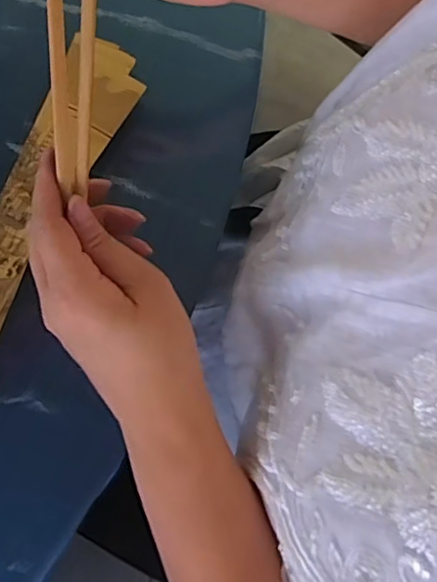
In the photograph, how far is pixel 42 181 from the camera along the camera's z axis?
0.27 m

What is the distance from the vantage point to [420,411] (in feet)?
0.76

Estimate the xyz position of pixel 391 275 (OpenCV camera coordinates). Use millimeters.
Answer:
(70, -9, 240)

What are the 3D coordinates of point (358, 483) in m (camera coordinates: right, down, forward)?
(0.053, 0.069, 0.245)

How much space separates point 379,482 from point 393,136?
14.0 cm

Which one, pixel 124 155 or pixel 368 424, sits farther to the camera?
pixel 124 155

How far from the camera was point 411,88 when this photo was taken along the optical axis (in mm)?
253

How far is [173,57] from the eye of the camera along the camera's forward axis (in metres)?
0.40

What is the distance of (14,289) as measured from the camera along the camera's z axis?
33.9 cm

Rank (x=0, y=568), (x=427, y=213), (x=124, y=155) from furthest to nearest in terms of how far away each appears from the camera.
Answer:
1. (x=124, y=155)
2. (x=0, y=568)
3. (x=427, y=213)

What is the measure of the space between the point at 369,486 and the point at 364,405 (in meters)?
0.03

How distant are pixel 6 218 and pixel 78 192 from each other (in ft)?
0.30

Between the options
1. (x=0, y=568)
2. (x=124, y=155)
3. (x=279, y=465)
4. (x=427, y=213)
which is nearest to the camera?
(x=427, y=213)

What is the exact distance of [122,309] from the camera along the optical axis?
267 mm

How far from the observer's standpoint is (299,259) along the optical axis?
0.964 ft

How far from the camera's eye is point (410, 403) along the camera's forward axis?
23.5cm

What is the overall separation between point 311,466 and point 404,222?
0.11 m

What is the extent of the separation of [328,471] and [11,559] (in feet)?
0.63

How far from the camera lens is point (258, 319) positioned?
1.170 feet

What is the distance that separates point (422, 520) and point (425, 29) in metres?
0.22

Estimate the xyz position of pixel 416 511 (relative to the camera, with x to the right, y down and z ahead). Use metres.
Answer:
(0.067, 0.071, 0.222)
